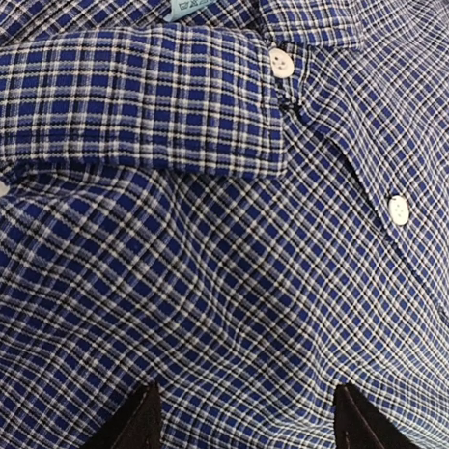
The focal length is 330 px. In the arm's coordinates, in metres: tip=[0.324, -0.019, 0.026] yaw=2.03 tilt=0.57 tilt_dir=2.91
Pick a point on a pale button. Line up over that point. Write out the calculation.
Pale button: at (283, 69)
Where the gripper would land: (244, 398)
Offset right in the picture ≈ 0.013 m
Offset up in the picture ≈ 0.106 m
Picture right, in the arm's axes = (cos(yaw), sin(yaw)) = (cos(2.03), sin(2.03)) = (-0.443, 0.896)
Picture up, in the arm's axes = (-sin(yaw), cos(yaw)) = (-0.896, -0.443)
Move = offset right × picture right + offset up × picture up = 0.013 × (-0.443, 0.896) + 0.106 × (-0.896, -0.443) = (-0.101, -0.035) m
Target = tip + move = (0.324, -0.019) + (-0.101, -0.035) = (0.223, -0.054) m
Length of the move = √((-0.101)² + (-0.035)²) = 0.107 m
Lined up before the move (within 0.02 m)? 0.107 ≥ 0.02, so no
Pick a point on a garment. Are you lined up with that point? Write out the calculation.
Garment: at (242, 238)
Where the gripper would land: (244, 398)
Offset right in the picture ≈ -0.001 m
Offset up in the picture ≈ 0.052 m
Picture right, in the arm's axes = (cos(yaw), sin(yaw)) = (cos(2.03), sin(2.03)) = (-0.443, 0.896)
Picture up, in the arm's axes = (-sin(yaw), cos(yaw)) = (-0.896, -0.443)
Move = offset right × picture right + offset up × picture up = -0.001 × (-0.443, 0.896) + 0.052 × (-0.896, -0.443) = (-0.046, -0.024) m
Target = tip + move = (0.324, -0.019) + (-0.046, -0.024) = (0.278, -0.043) m
Length of the move = √((-0.046)² + (-0.024)²) = 0.052 m
Lined up (within 0.02 m)? 0.052 ≥ 0.02, so no
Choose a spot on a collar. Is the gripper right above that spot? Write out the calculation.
Collar: at (300, 18)
Where the gripper would land: (244, 398)
Offset right in the picture ≈ 0.018 m
Offset up in the picture ≈ 0.124 m
Picture right, in the arm's axes = (cos(yaw), sin(yaw)) = (cos(2.03), sin(2.03)) = (-0.443, 0.896)
Picture up, in the arm's axes = (-sin(yaw), cos(yaw)) = (-0.896, -0.443)
Move = offset right × picture right + offset up × picture up = 0.018 × (-0.443, 0.896) + 0.124 × (-0.896, -0.443) = (-0.119, -0.039) m
Target = tip + move = (0.324, -0.019) + (-0.119, -0.039) = (0.205, -0.058) m
Length of the move = √((-0.119)² + (-0.039)²) = 0.125 m
Lined up (within 0.02 m)? 0.125 ≥ 0.02, so no
